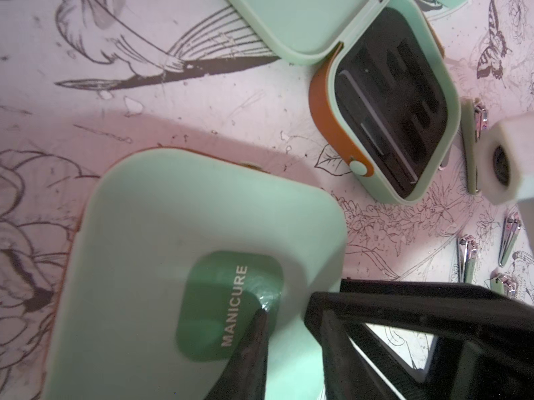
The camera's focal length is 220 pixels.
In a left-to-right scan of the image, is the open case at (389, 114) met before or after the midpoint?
After.
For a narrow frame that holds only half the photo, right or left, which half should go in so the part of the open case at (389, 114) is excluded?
Left.
